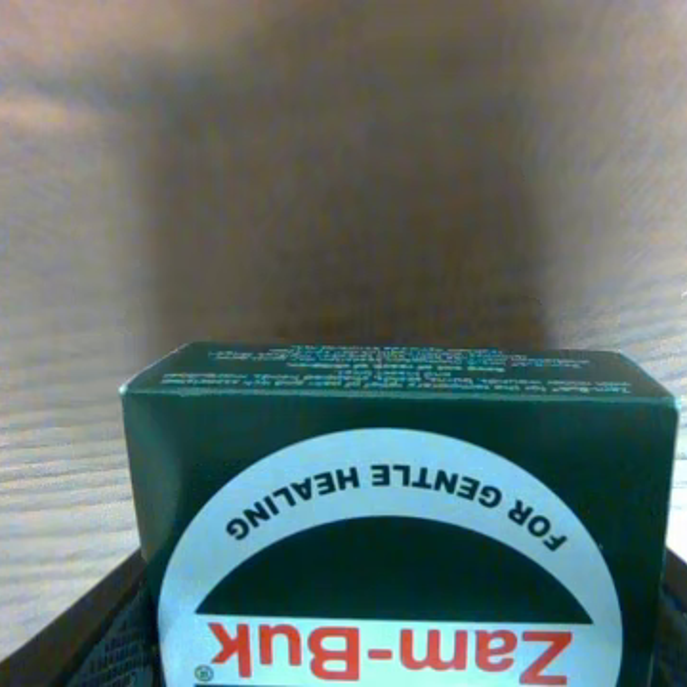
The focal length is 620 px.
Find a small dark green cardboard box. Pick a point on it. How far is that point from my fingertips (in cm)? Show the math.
Where the fingertips would meet: pixel (374, 564), depth ≈ 9.5 cm
Small dark green cardboard box: pixel (403, 497), depth ≈ 6.5 cm
Forward = object depth − fingertip depth = 6.5 − 9.5 = -3.0 cm
Right of the fingertips ≈ 0.3 cm
Down from the fingertips ≈ -1.8 cm
Distance = √(forward² + right² + down²) = √((-3.0)² + 0.3² + (-1.8)²) = 3.5 cm
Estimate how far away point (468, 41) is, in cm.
10.3
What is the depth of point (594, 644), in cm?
7.1
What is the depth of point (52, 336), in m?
0.12
